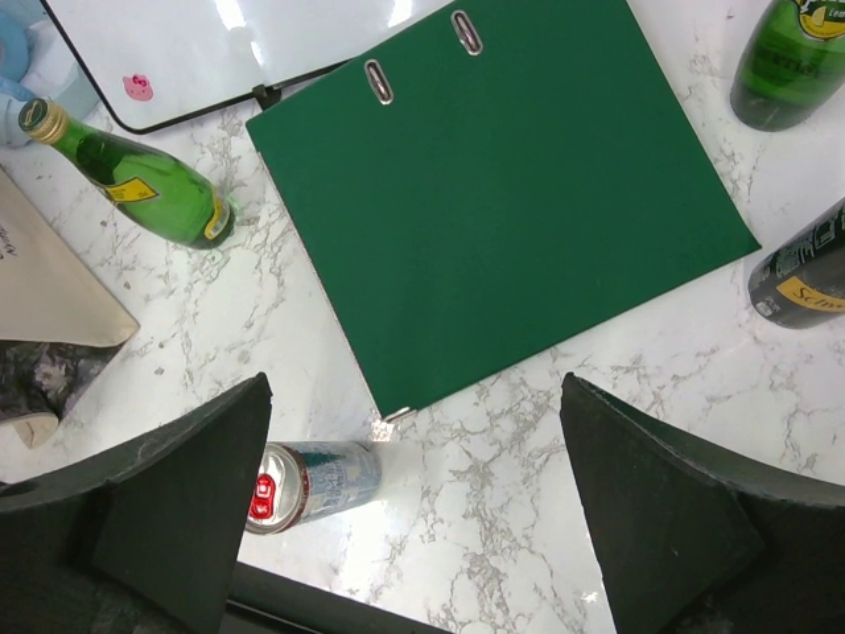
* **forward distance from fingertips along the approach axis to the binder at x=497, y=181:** 10 inches
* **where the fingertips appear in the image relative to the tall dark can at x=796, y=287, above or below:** Below
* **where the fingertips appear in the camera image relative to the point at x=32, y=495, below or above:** Above
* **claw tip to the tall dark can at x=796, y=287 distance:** 11 inches
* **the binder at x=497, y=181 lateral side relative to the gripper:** Right
